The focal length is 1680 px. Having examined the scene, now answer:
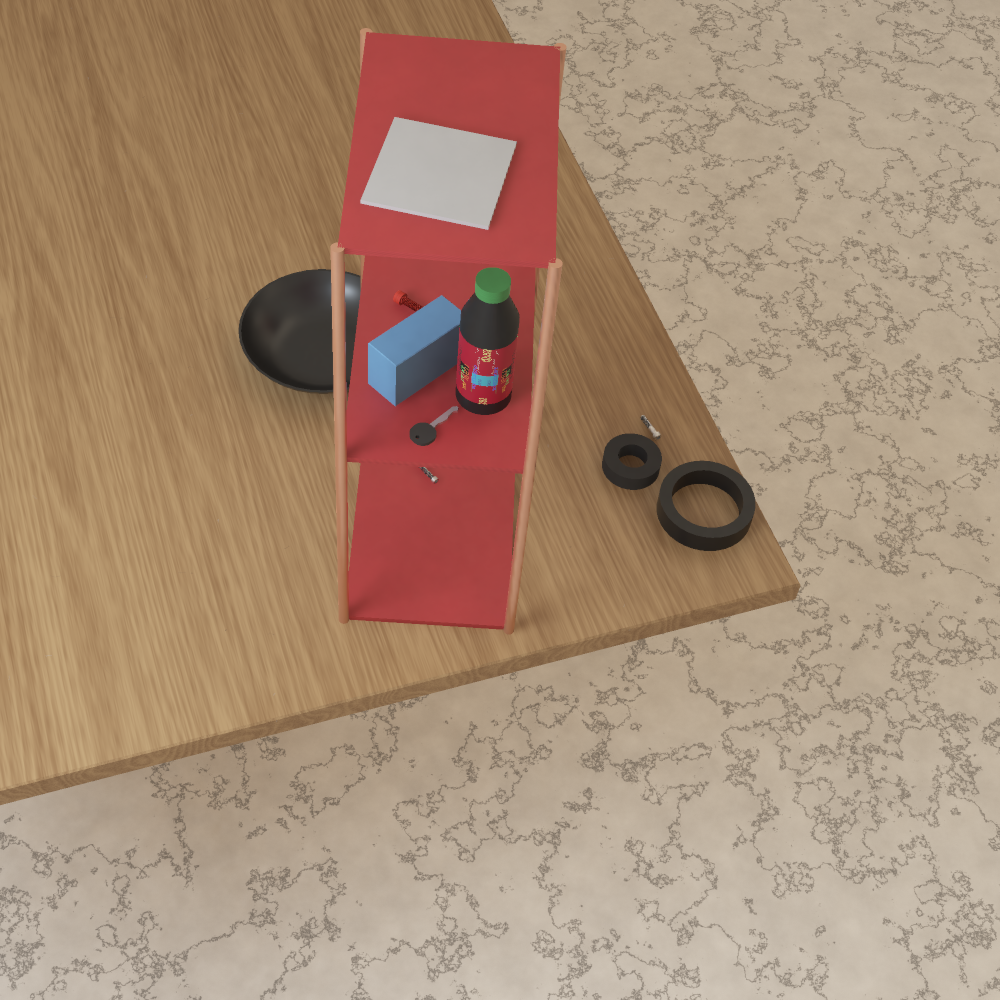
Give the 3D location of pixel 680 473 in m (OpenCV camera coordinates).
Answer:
(0.192, -0.028, 1.789)

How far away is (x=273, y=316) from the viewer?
1.90m

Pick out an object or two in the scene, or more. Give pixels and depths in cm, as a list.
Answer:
- key (429, 430): 149.1 cm
- bottle (487, 345): 143.7 cm

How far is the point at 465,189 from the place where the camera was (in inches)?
51.59

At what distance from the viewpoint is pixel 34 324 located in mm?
1888

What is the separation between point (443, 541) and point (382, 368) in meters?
0.30

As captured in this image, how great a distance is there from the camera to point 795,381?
311.3 cm

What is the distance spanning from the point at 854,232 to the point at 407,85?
2139mm

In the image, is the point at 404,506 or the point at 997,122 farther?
the point at 997,122

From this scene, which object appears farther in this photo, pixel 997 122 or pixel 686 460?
pixel 997 122

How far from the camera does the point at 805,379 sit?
3.12 meters

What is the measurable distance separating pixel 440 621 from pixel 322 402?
31.6 cm

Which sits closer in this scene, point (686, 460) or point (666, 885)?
point (686, 460)

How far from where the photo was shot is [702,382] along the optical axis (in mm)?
3096

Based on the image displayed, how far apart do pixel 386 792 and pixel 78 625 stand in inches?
38.72

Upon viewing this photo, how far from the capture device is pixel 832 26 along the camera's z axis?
3.77m

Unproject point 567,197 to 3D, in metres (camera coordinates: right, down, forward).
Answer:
(0.083, -0.374, 2.071)

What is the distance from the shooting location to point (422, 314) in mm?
1505
